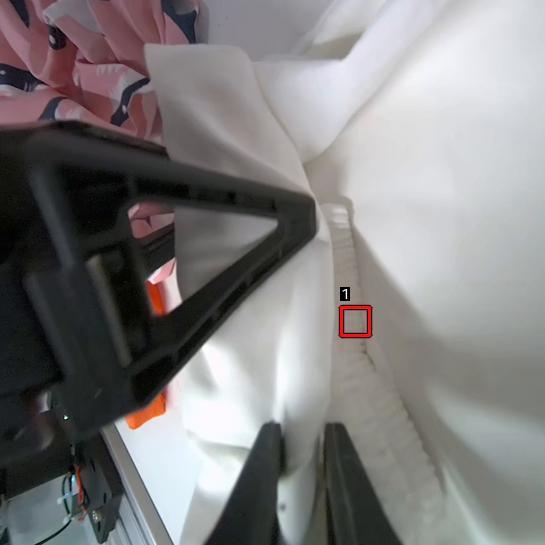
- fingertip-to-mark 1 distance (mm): 45
